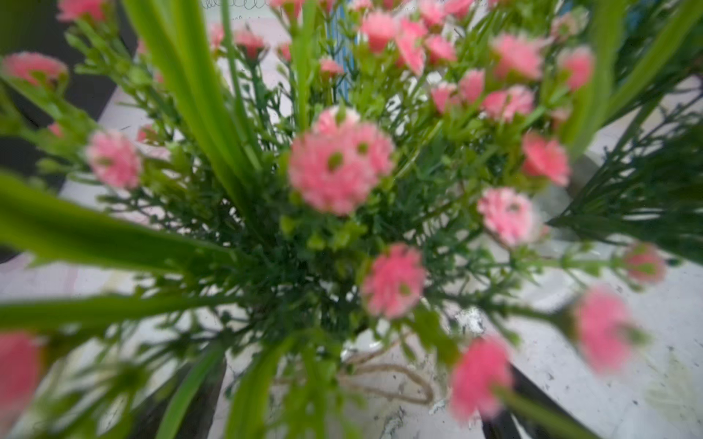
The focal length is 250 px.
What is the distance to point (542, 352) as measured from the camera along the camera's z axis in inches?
6.14

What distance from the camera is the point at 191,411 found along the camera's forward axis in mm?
78

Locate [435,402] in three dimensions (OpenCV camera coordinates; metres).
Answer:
(0.051, 0.101, 0.141)

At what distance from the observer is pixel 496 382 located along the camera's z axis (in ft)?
0.16

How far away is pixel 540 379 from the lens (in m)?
0.15

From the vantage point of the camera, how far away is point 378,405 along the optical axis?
0.14 meters

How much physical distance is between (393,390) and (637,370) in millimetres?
152

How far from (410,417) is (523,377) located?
90mm

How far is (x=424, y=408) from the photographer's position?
14.0 centimetres

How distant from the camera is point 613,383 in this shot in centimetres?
14.7

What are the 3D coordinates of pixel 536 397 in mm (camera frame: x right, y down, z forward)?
(51, 46, 66)

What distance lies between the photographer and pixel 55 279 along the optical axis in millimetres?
176

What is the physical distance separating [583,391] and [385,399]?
11.7 cm

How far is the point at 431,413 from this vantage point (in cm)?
13.9

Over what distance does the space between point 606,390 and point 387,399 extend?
131 mm

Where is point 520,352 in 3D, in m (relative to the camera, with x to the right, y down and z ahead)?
(0.110, 0.082, 0.156)
